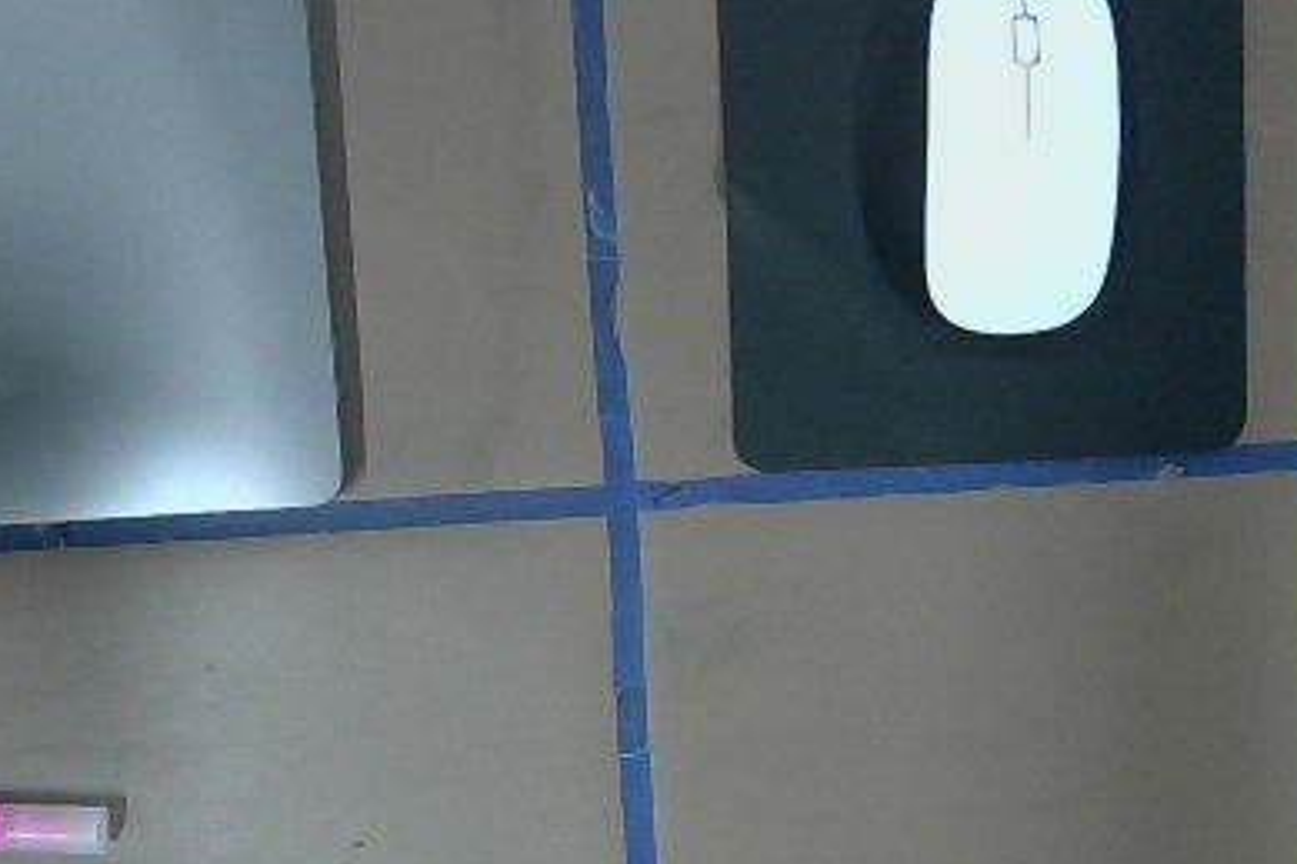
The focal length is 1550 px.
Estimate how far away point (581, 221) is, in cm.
49.4
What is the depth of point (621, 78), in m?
0.489
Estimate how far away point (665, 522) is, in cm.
50.6
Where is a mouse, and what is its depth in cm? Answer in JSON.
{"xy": [1025, 31], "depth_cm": 46.6}
